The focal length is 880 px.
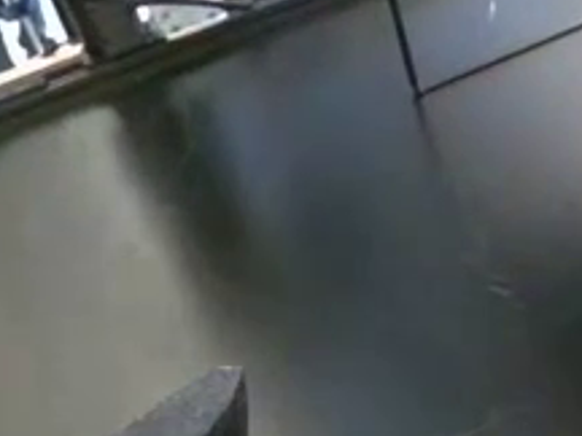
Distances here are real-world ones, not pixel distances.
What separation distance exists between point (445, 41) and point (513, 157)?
0.175m

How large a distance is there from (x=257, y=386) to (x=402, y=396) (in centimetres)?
6.0

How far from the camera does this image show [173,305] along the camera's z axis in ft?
1.300

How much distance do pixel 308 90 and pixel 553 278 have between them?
0.921 feet

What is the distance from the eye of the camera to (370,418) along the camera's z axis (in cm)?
29.4

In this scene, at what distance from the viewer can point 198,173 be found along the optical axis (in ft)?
1.686

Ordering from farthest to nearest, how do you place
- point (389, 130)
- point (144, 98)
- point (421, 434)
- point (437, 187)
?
1. point (144, 98)
2. point (389, 130)
3. point (437, 187)
4. point (421, 434)

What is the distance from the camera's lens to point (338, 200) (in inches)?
17.00

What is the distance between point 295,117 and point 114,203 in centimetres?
11.9

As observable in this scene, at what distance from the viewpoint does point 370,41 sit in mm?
616

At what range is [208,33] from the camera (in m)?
0.703

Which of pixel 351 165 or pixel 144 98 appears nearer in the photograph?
pixel 351 165

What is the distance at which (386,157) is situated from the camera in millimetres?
455

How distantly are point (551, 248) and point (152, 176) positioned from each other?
267 millimetres

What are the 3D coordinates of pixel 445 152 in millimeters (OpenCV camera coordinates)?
(79, -33, 441)

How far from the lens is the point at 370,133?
48.7 centimetres

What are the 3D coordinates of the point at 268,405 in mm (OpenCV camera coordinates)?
(-8, 68, 318)

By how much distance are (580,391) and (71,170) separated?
1.314ft

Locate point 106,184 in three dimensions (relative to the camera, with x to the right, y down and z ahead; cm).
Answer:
(-11.0, -2.0, 54.4)

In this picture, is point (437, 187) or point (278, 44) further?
point (278, 44)

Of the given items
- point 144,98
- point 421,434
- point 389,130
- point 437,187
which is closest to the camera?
point 421,434

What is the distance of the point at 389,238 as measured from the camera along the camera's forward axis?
1.270 ft
